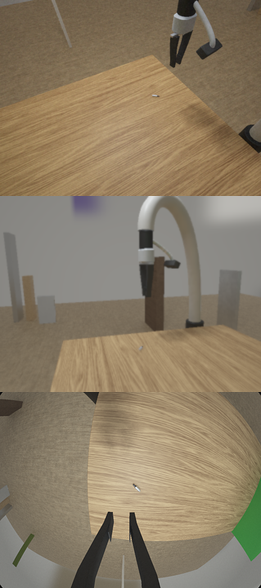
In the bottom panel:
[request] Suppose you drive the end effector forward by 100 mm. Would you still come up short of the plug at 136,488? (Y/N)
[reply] Y
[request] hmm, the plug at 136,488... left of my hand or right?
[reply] I'm going with right.
